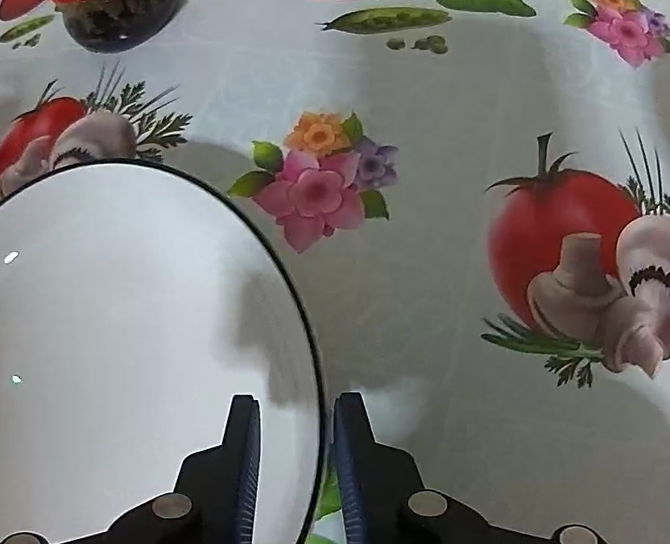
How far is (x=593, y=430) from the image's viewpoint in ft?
0.448

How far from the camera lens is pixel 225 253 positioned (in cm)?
14.2

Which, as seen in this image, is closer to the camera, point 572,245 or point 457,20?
point 572,245

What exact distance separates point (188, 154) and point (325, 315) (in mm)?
90

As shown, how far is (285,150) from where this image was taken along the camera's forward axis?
0.609 feet

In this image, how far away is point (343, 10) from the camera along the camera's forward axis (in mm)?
208

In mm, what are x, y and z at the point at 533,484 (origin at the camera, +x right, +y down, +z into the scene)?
(62, 65, 134)

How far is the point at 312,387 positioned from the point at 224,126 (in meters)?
0.122

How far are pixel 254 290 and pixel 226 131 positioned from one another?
8.7 centimetres

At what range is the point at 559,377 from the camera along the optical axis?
0.473 feet

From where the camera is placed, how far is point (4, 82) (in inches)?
9.44

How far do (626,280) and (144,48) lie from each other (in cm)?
24.0

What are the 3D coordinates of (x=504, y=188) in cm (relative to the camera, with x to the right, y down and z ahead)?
(6.0, -2.9, 16.7)

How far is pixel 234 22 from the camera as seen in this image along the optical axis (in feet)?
0.710

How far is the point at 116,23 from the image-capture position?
206 mm

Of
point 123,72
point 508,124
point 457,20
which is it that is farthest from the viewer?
point 123,72

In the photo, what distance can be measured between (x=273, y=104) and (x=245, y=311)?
0.098 m

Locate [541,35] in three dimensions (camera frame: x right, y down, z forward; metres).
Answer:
(0.093, -0.104, 0.189)

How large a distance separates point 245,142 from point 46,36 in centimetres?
18.3

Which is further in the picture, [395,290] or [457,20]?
[457,20]

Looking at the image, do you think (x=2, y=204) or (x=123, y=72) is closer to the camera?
(x=2, y=204)

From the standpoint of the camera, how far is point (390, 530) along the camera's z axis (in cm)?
7.4

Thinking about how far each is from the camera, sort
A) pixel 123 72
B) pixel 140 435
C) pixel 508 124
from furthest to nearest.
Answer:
pixel 123 72, pixel 508 124, pixel 140 435
